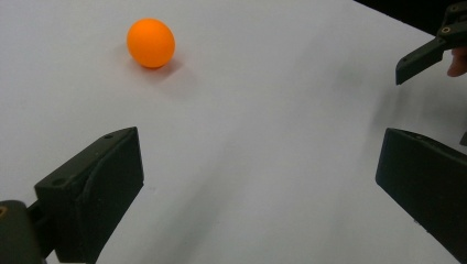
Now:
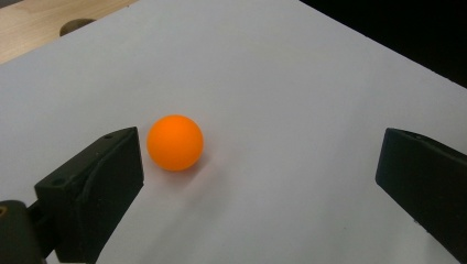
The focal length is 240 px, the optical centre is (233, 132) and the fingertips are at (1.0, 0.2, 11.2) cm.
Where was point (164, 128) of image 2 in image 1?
[140, 27]
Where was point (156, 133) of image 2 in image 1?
[134, 33]
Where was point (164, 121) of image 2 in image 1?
[139, 23]
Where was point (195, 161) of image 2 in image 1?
[169, 59]
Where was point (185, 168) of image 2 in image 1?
[160, 66]
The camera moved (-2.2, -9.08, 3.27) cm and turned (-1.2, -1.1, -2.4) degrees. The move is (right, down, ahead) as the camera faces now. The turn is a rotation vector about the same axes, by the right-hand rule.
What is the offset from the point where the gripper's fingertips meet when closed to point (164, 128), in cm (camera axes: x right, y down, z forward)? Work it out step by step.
Same point in image 1: (140, 27)
Lens distortion: small
Corrected for the turn = (140, 27) rotated by (1.2, 1.1, 2.4) degrees = (149, 18)
Parallax in y = 18 - 128 = -110 px
Pixels from centre = 18 - 132 = -114 px
Depth = (focal length · move down - pixels from centre · move ahead) / parallax = (240 · (-9.08) - (-114) · 3.27) / (-110) = (-2179.2 - (-372.78)) / (-110) = -1806.42 / (-110) = 16.4 cm
Right of the camera = (x - centre x) · depth / focal length = (164 - 233) · 16.4 / 240 = -4.7 cm
Down from the camera = (y - centre y) · depth / focal length = (128 - 132) · 16.4 / 240 = -0.3 cm
Offset = (right, down, depth) - fingertips = (-4.7, -0.3, 16.4) - (1.0, 0.2, 11.2) = (-5.7, -0.5, 5.2) cm
Is that point where the fingertips would close? no
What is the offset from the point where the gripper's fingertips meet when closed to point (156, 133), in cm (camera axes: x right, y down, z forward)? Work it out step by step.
Same point in image 1: (134, 33)
Lens distortion: small
Corrected for the turn = (134, 33) rotated by (1.2, 1.1, 2.4) degrees = (143, 24)
Parallax in y = 24 - 133 = -109 px
Pixels from centre = 24 - 132 = -108 px
Depth = (focal length · move down - pixels from centre · move ahead) / parallax = (240 · (-9.08) - (-108) · 3.27) / (-109) = (-2179.2 - (-353.16)) / (-109) = -1826.04 / (-109) = 16.8 cm
Right of the camera = (x - centre x) · depth / focal length = (156 - 233) · 16.8 / 240 = -5.4 cm
Down from the camera = (y - centre y) · depth / focal length = (133 - 132) · 16.8 / 240 = 0.1 cm
Offset = (right, down, depth) - fingertips = (-5.4, 0.1, 16.8) - (1.0, 0.2, 11.2) = (-6.4, -0.1, 5.6) cm
Is that point where the fingertips would close? no
